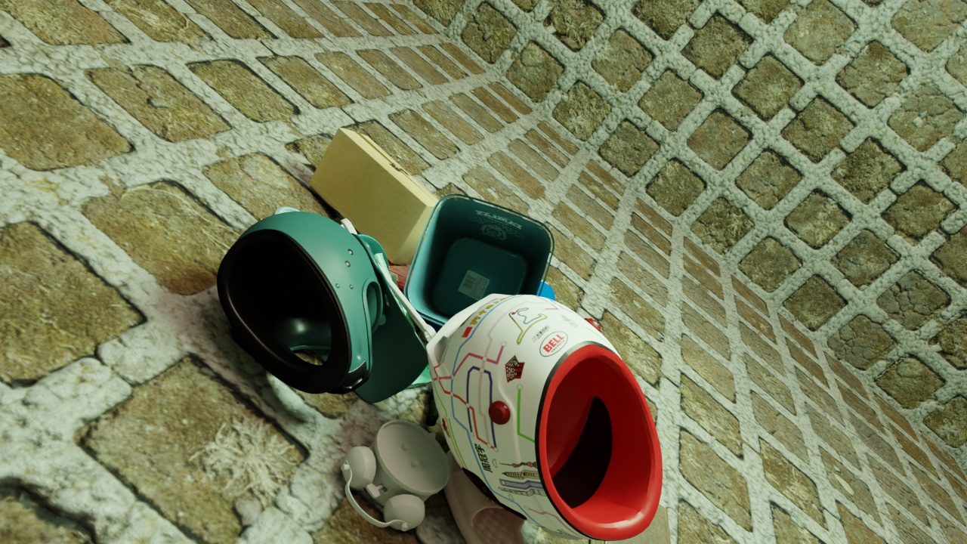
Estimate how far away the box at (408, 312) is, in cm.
103.1
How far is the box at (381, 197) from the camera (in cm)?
123.8
